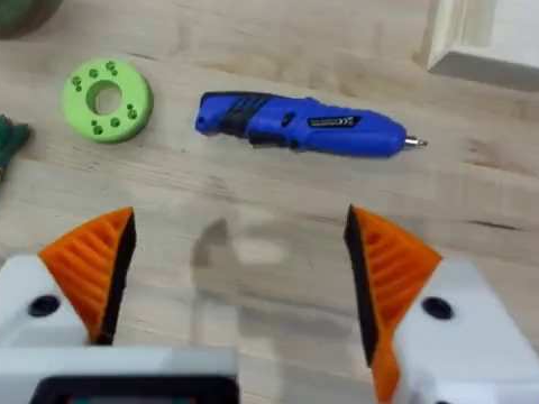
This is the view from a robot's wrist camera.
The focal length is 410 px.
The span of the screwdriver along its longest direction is 20.6 cm.
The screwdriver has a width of 5.0 cm.
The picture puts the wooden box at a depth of 38.2 cm.
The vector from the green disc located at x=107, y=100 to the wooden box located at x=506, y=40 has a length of 39.5 cm.
